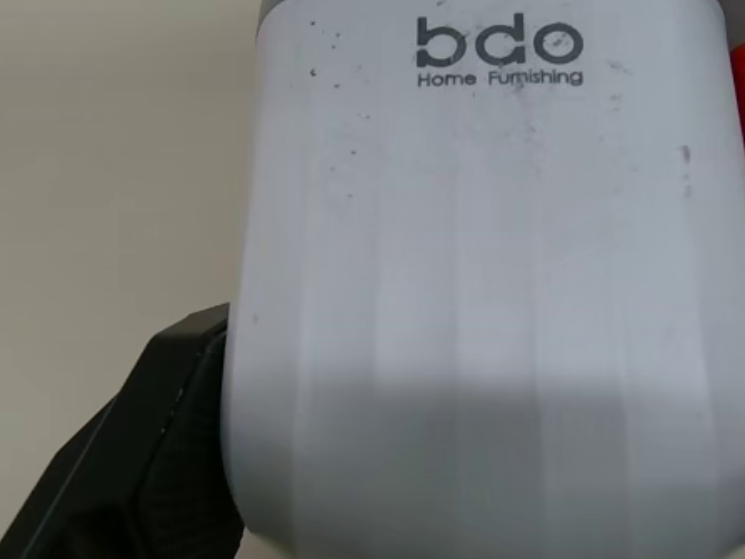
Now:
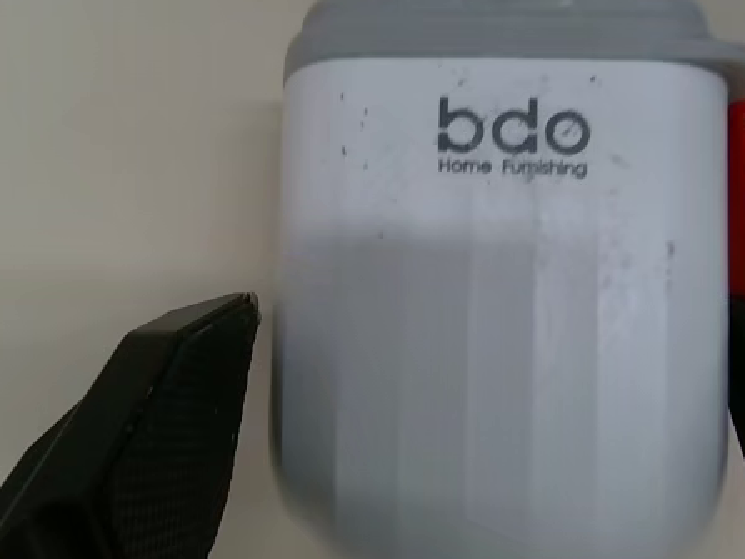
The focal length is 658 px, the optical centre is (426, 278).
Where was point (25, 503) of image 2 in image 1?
on the gripper
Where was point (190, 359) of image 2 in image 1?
on the gripper
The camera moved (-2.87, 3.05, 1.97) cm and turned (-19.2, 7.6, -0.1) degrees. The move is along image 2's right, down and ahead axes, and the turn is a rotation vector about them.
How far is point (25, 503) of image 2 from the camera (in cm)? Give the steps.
Same point in image 1: it moves with the camera, so can't triangulate
Depth ~ 5.7 cm
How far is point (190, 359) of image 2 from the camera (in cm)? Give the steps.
Same point in image 1: it moves with the camera, so can't triangulate
Depth ~ 7.8 cm
